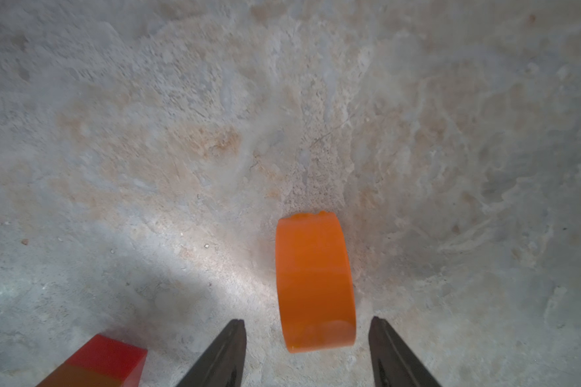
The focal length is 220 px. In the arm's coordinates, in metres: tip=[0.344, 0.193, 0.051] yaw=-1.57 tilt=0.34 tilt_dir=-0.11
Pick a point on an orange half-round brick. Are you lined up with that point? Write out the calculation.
Orange half-round brick: pixel (313, 276)
Spot straight below the gripper: (307, 321)
Offset right in the picture ≈ 0.003 m
Offset up in the picture ≈ 0.019 m
Picture right, in the arm's axes = (cos(yaw), sin(yaw)) = (cos(-1.57), sin(-1.57)) = (0.001, -1.000)
Picture up, in the arm's axes = (-sin(yaw), cos(yaw)) = (1.000, 0.001)
Move = offset right · picture right + offset up · picture up = 0.003 · (0.001, -1.000) + 0.019 · (1.000, 0.001) = (0.019, -0.003) m
Target = tip + move = (0.344, 0.193) + (0.019, -0.003) = (0.363, 0.190) m
Length of the move = √(0.019² + (-0.003)²) = 0.019 m
Lined up (within 0.02 m)? 0.019 < 0.02, so yes
